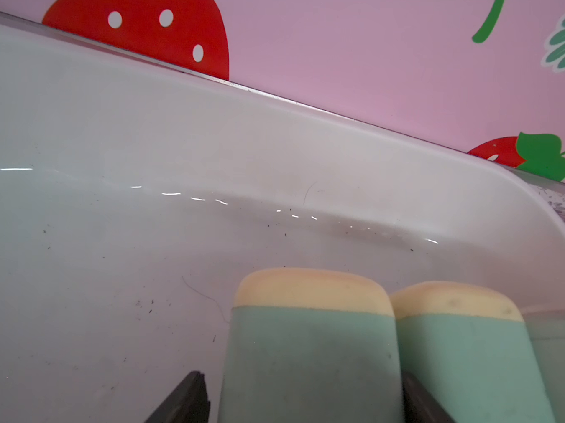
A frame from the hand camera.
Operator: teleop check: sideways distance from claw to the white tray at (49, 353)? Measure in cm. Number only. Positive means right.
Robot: -11.5
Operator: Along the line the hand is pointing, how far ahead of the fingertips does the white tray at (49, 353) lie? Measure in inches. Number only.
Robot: 1.0
